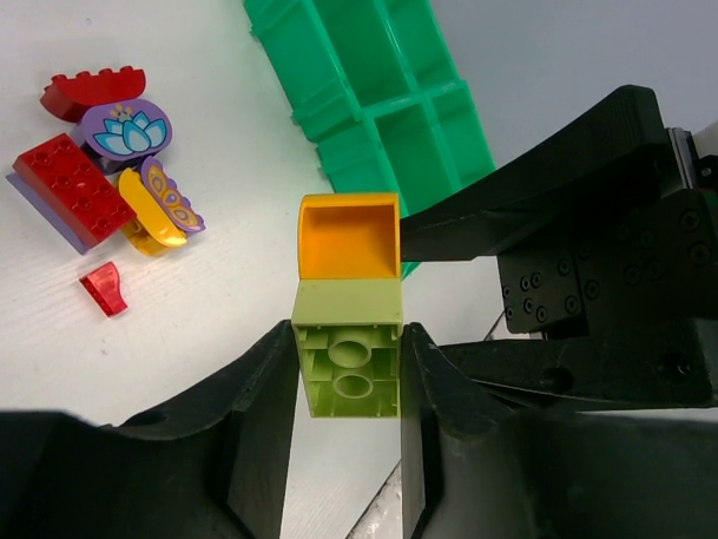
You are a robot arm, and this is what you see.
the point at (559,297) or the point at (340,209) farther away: the point at (559,297)
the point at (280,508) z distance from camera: 0.11 meters
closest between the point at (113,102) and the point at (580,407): the point at (580,407)
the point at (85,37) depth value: 0.33 meters
